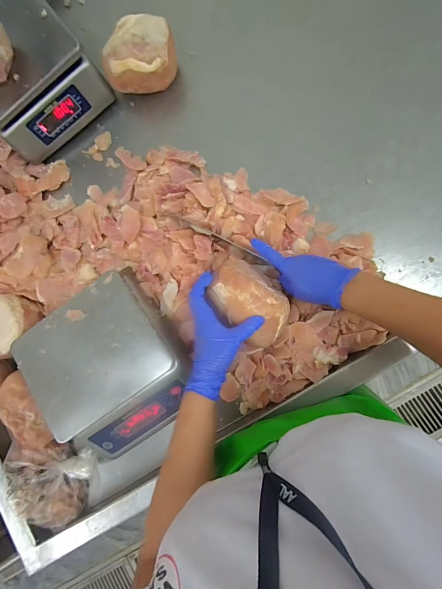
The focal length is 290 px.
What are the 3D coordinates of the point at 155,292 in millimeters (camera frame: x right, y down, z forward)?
(-119, -4, 528)

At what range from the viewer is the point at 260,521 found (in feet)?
0.689

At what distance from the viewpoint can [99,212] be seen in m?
0.590

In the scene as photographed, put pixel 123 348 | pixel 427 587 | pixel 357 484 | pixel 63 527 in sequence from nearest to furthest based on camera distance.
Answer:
pixel 427 587
pixel 357 484
pixel 123 348
pixel 63 527

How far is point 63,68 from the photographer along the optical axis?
54.0 centimetres

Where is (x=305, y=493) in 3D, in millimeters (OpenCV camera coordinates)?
(63, 148, 216)

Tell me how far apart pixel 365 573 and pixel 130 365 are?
1.194 ft

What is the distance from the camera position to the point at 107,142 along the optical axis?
625 millimetres

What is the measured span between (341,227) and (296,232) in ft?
0.295

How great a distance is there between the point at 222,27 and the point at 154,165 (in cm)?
33.4

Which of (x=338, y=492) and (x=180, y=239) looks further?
(x=180, y=239)

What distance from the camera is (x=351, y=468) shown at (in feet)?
0.699

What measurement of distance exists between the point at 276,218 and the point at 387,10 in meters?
0.457

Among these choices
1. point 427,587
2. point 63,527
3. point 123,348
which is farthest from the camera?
point 63,527

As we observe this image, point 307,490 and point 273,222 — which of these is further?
point 273,222

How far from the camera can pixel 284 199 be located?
0.542 metres

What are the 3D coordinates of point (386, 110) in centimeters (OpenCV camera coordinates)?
(31.3, -34.9, 55.1)

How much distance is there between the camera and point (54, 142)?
0.604 meters

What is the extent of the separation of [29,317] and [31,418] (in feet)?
0.584

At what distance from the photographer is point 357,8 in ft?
1.842

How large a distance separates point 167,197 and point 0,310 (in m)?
0.370

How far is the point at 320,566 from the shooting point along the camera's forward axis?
170 mm

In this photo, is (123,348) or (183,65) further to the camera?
(183,65)
